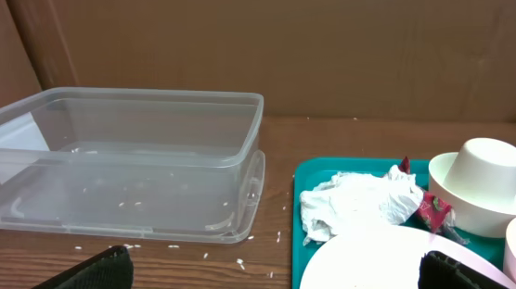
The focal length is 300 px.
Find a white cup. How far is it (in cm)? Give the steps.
Pixel: (483, 177)
Endpoints: (473, 202), (499, 141)
Apparent span = √((499 - 473)² + (202 - 141)²) = 66 px
Physical span ≈ 7.2 cm
Distance = focal length · physical span / apparent span = 300 · 7.2 / 66 = 32.7 cm
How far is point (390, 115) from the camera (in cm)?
60.3
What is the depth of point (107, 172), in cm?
29.0
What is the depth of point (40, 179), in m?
0.305
